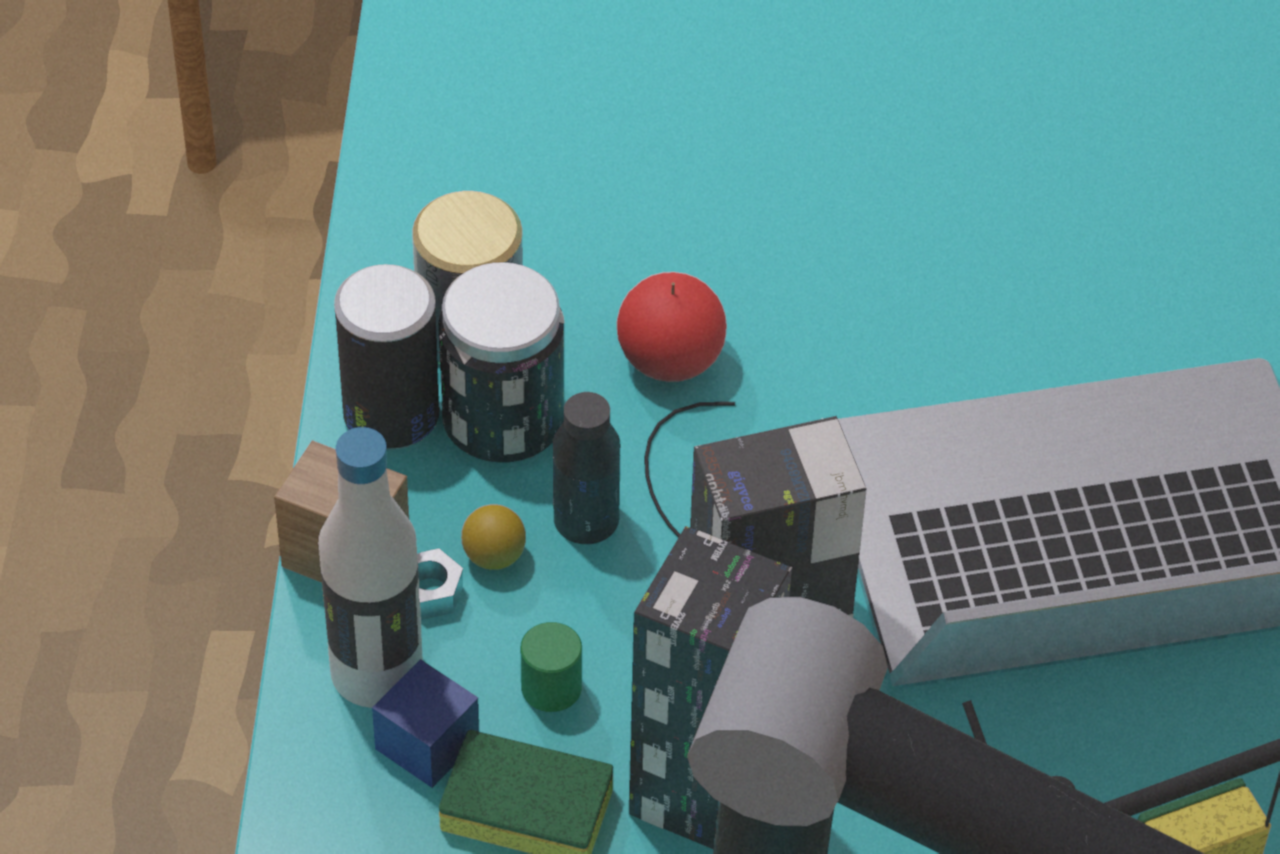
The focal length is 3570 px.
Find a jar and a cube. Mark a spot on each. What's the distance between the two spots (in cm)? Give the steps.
Jar: pixel (502, 362), depth: about 233.0 cm
Cube: pixel (424, 722), depth: about 222.2 cm
Difference across the image: about 23.0 cm
Depth difference = 233.0 - 222.2 = 10.8 cm
Total distance = sqrt(difference across the image^2 + depth difference^2) = sqrt(23.0^2 + 10.8^2) = 25.4 cm
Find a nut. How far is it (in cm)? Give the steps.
Pixel: (444, 573)
Edge pixels: (439, 549), (442, 614)
Size in pixels = sqrt((442 - 439)^2 + (614 - 549)^2) = 65 px
True size: about 4.4 cm
Distance = focal length * true size / size in pixels = 3570 * 4.4 / 65 = 241.7 cm
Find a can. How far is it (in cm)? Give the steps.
Pixel: (388, 353)
Edge pixels: (339, 360), (436, 353)
Size in pixels = sqrt((436 - 339)^2 + (360 - 353)^2) = 97 px
True size: about 6.4 cm
Distance = focal length * true size / size in pixels = 3570 * 6.4 / 97 = 235.5 cm
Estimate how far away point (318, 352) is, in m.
2.47
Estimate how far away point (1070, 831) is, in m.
1.59
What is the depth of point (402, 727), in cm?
222.0
